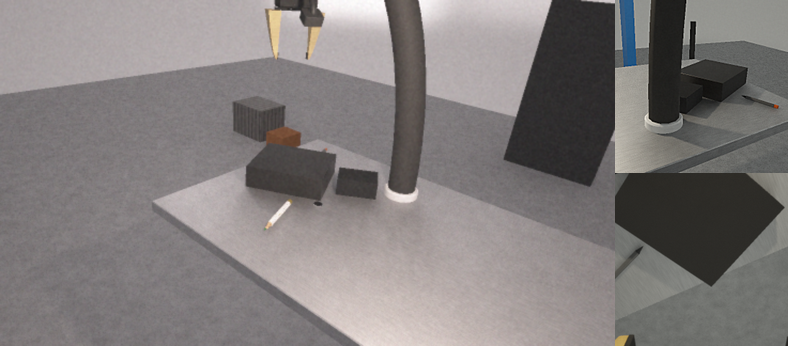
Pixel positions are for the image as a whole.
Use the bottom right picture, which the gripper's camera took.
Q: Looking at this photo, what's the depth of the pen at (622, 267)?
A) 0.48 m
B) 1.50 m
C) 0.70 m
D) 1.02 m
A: A
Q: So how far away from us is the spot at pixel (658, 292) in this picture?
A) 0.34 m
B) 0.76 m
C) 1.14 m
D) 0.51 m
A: D
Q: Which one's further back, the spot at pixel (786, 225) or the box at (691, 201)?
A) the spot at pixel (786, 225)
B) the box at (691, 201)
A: A
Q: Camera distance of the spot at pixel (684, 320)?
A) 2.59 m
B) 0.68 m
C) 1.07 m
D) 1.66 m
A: D
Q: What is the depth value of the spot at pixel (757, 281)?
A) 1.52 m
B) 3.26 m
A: A
